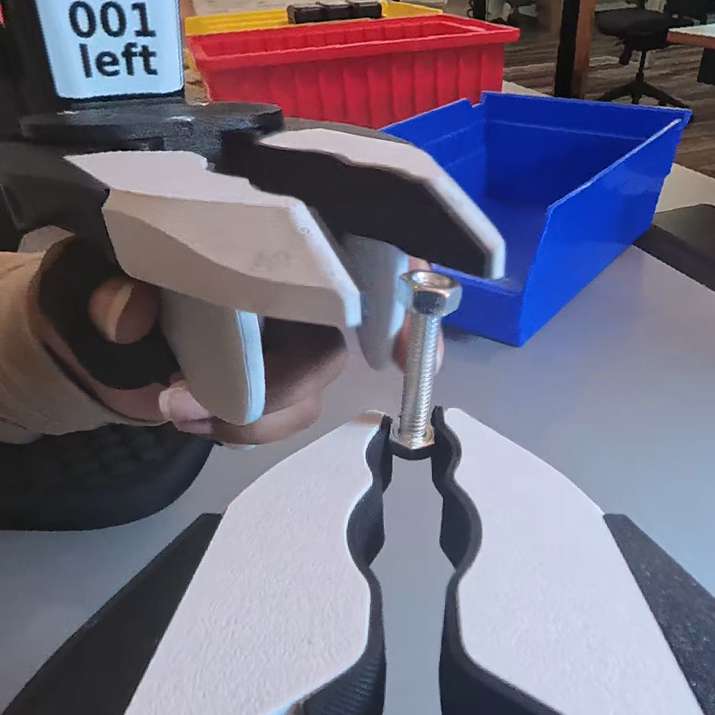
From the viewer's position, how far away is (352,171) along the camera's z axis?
0.141 meters

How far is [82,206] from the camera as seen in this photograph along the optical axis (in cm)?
12.8

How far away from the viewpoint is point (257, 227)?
0.351 ft

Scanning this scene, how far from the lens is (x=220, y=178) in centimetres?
13.0

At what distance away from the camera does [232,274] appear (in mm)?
106

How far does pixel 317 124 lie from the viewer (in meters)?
0.197

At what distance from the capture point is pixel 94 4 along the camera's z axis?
0.192 metres

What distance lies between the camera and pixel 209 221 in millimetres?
111
